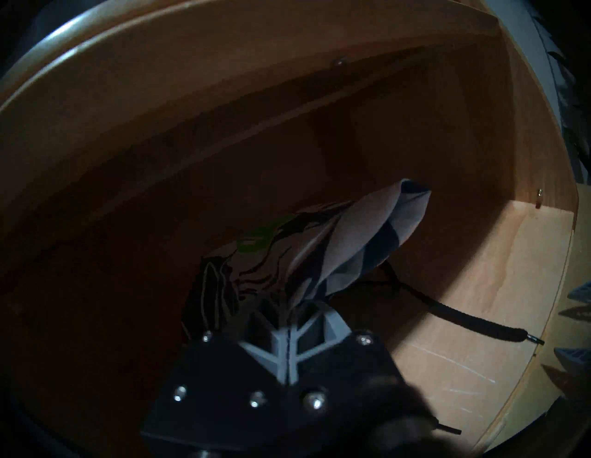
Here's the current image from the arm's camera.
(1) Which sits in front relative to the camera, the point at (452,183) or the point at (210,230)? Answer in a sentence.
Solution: In the comparison between the point at (452,183) and the point at (210,230), the closer to the camera is the point at (452,183).
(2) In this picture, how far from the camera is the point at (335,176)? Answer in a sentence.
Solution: In camera coordinates, the point at (335,176) has a depth of 41.0 cm.
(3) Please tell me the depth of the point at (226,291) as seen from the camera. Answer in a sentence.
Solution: The point at (226,291) has a depth from the camera of 17.1 cm.
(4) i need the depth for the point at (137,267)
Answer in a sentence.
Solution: The z-distance from the camera to the point at (137,267) is 30.2 cm.
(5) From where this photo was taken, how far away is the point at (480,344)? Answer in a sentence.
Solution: Judging by eye, the point at (480,344) is 10.6 cm from the camera.
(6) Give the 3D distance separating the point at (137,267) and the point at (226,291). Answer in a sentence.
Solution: The estimated distance from the point at (226,291) to the point at (137,267) is 21.6 cm.
